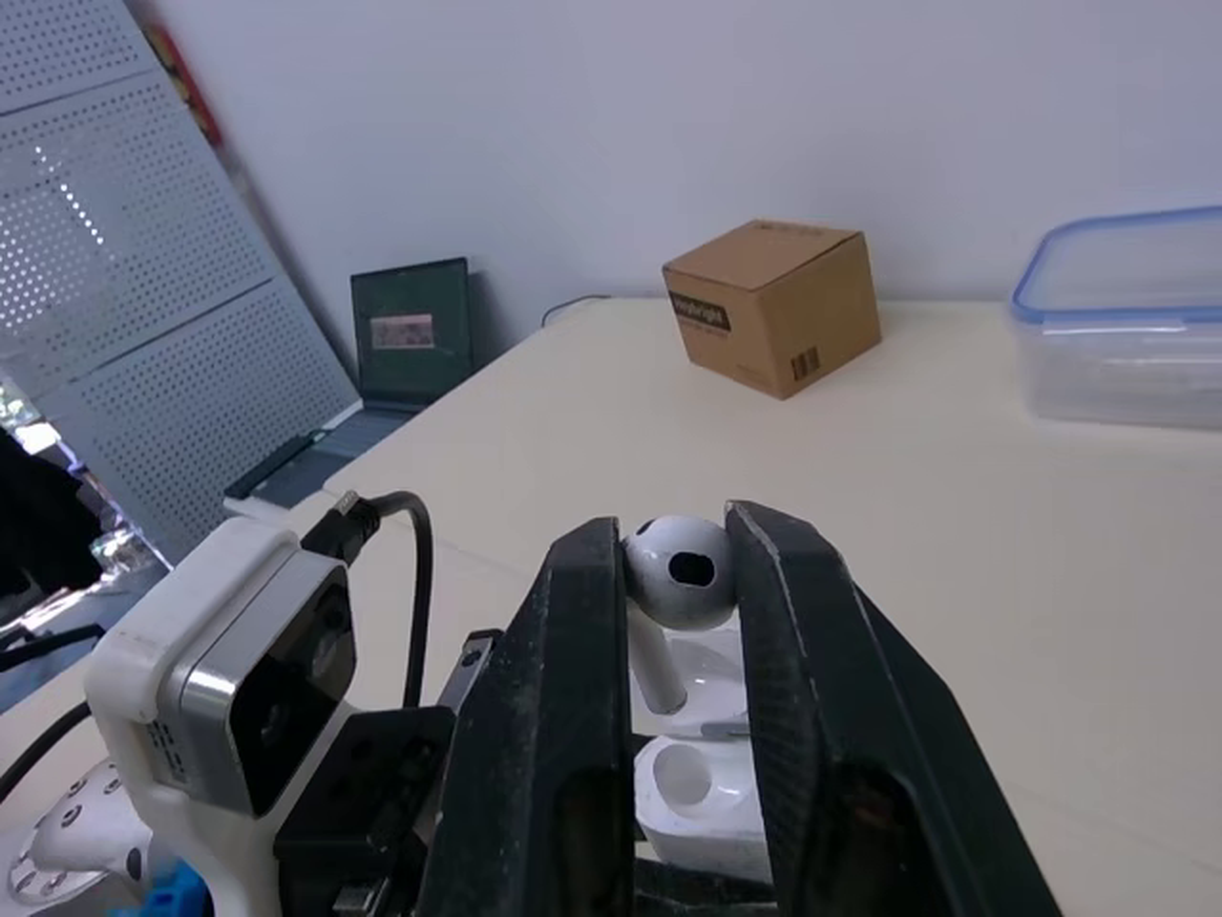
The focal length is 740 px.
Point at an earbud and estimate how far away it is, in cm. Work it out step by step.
Position in the image: (680, 568)
Opposite edges: (679, 516), (679, 629)
Span in the image = 629 - 516 = 113 px
Real span: about 1.5 cm
Depth = focal length * real span / span in the image = 740 * 1.5 / 113 = 9.8 cm
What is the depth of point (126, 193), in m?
1.183
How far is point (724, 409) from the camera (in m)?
0.577
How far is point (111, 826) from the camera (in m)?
0.218
